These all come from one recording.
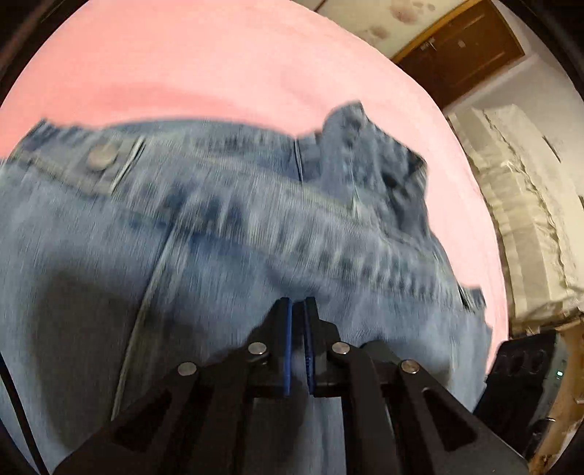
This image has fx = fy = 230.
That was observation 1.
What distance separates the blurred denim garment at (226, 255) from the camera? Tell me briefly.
That's 10.5cm.
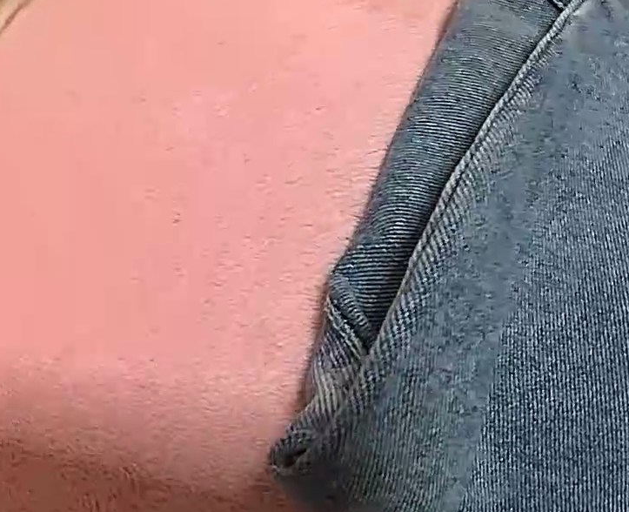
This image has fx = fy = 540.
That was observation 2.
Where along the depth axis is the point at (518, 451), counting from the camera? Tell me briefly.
The depth is 11.3cm.
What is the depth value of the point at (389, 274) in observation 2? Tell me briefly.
12.5cm or so.
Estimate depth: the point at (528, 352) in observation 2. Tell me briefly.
The camera is 12.0cm from the point at (528, 352) in observation 2.
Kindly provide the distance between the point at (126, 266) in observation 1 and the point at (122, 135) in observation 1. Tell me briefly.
They're about 8.3cm apart.
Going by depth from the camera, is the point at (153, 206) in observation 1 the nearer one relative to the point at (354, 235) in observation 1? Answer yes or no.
Yes.
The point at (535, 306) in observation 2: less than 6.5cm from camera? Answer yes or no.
No.
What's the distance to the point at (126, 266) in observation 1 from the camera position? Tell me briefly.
Maybe 8.4cm.
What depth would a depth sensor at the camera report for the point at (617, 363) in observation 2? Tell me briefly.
Roughly 11.6cm from the viewpoint.
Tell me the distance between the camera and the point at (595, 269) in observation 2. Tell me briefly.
12.6cm, roughly.
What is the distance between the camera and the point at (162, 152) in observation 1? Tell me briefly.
Depth: 10.4cm.
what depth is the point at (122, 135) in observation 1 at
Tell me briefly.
I'd say 9.6cm.
